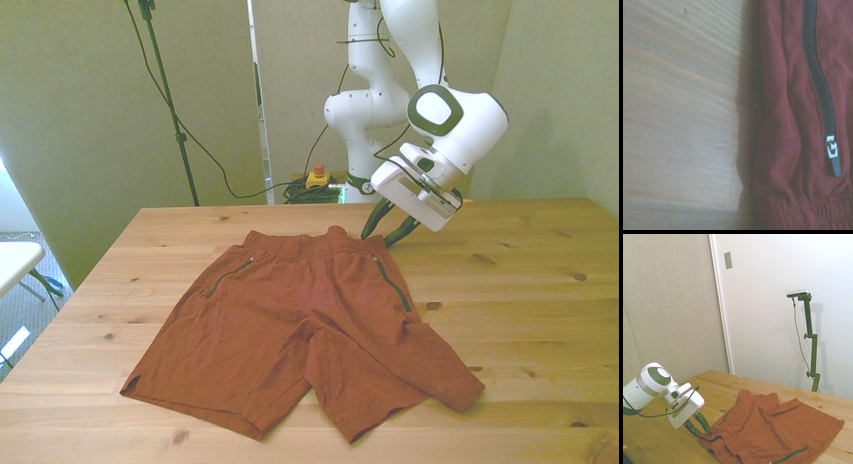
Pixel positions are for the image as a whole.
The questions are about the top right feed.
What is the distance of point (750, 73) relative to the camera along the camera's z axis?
14.2cm

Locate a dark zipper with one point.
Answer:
(819, 91)

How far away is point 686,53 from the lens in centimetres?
12.0

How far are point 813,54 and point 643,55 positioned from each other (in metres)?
0.09

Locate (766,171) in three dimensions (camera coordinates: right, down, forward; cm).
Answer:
(1.3, 2.6, 13.0)

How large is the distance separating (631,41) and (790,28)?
0.252 ft

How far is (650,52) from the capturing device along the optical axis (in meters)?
0.11

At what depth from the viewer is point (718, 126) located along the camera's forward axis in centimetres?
12.8

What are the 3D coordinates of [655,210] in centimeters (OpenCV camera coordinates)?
(-3.0, 3.5, 10.9)

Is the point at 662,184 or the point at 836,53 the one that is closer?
the point at 662,184

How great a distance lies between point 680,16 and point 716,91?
0.03 m

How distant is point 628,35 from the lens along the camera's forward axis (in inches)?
4.16

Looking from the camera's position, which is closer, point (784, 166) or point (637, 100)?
point (637, 100)

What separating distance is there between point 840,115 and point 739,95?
2.35 inches

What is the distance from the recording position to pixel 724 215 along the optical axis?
0.420 ft

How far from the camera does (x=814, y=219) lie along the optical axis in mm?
144

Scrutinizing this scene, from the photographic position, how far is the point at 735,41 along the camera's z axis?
0.14 metres
